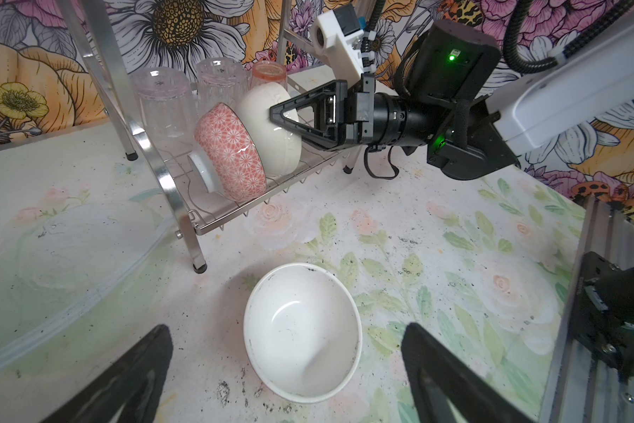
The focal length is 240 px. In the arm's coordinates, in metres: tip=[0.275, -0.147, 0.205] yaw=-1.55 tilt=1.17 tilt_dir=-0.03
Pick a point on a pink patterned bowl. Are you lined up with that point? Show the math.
Pink patterned bowl: pixel (223, 137)
Going straight down, the gripper lands at: (264, 382)
Error right in the picture ≈ -0.058 m
Error up in the picture ≈ 0.184 m
Picture right, in the arm's axes = (cos(yaw), sin(yaw)) = (cos(-1.55), sin(-1.55)) = (0.021, -1.000)
Picture up, in the arm's axes = (-sin(yaw), cos(yaw)) = (1.000, 0.021)
Move = error right × picture right + error up × picture up = -0.058 × (0.021, -1.000) + 0.184 × (1.000, 0.021) = (0.183, 0.062) m
New position = tip + move = (0.275, -0.147) + (0.183, 0.062) = (0.458, -0.085) m
Length of the move = √(0.183² + 0.062²) = 0.193 m
Lined up (within 0.02 m)? 0.193 ≥ 0.02, so no
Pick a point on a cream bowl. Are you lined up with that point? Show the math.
Cream bowl: pixel (302, 329)
Going straight down, the gripper lands at: (264, 382)
Error right in the picture ≈ 0.045 m
Error up in the picture ≈ 0.053 m
Picture right, in the arm's axes = (cos(yaw), sin(yaw)) = (cos(-1.55), sin(-1.55)) = (0.021, -1.000)
Picture up, in the arm's axes = (-sin(yaw), cos(yaw)) = (1.000, 0.021)
Move = error right × picture right + error up × picture up = 0.045 × (0.021, -1.000) + 0.053 × (1.000, 0.021) = (0.054, -0.044) m
New position = tip + move = (0.275, -0.147) + (0.054, -0.044) = (0.329, -0.191) m
Length of the move = √(0.054² + (-0.044)²) = 0.070 m
Lined up (within 0.02 m)? 0.070 ≥ 0.02, so no
